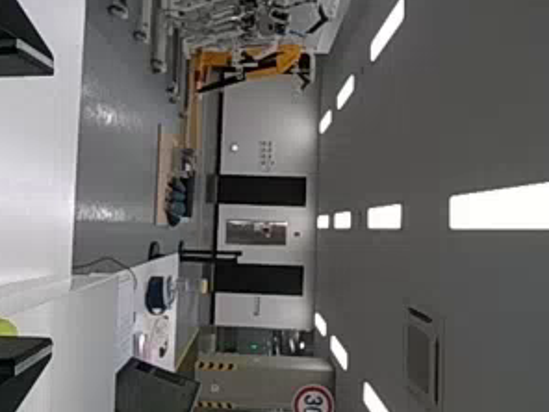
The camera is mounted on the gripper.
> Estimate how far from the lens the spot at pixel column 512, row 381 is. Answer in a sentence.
Along the camera's viewing axis, the spot at pixel column 512, row 381 is 211.7 centimetres out.
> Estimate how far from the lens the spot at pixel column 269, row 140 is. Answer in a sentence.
Along the camera's viewing axis, the spot at pixel column 269, row 140 is 653.1 centimetres out.
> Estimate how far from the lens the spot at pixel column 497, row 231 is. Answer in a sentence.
Along the camera's viewing axis, the spot at pixel column 497, row 231 is 227.8 centimetres out.
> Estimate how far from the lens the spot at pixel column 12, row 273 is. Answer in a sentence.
Along the camera's viewing axis, the spot at pixel column 12, row 273 is 41.0 centimetres out.
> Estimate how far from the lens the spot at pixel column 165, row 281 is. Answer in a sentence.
Along the camera's viewing axis, the spot at pixel column 165, row 281 is 135.8 centimetres out.
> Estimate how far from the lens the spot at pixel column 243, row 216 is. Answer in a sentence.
Along the camera's viewing axis, the spot at pixel column 243, row 216 is 648.2 centimetres out.
